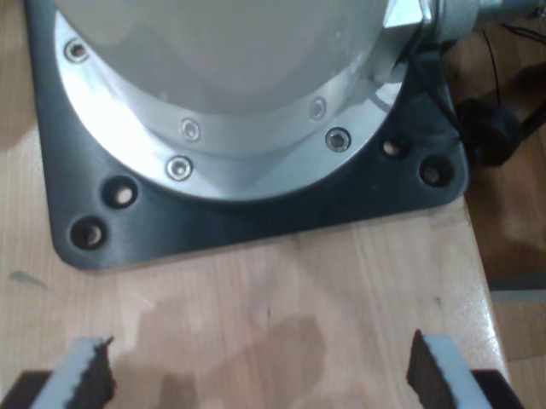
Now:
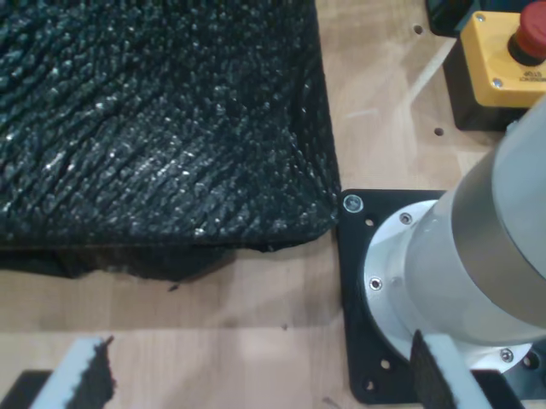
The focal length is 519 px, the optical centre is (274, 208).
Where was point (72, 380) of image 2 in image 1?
on the gripper
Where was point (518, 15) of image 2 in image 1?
out of view
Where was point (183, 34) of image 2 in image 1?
out of view
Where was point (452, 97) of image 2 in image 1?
out of view
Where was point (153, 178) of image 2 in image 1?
out of view
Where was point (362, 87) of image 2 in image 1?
out of view
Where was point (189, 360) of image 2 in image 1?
out of view
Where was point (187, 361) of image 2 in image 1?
out of view
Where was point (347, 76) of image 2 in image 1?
out of view
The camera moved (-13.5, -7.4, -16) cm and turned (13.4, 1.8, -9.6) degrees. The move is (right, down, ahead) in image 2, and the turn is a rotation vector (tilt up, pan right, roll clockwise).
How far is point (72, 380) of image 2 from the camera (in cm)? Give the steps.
Match in image 1: it moves with the camera, so can't triangulate
Depth ≈ 10.9 cm
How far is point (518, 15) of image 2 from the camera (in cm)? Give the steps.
Match in image 1: out of view, so can't triangulate
Depth ≈ 39.1 cm
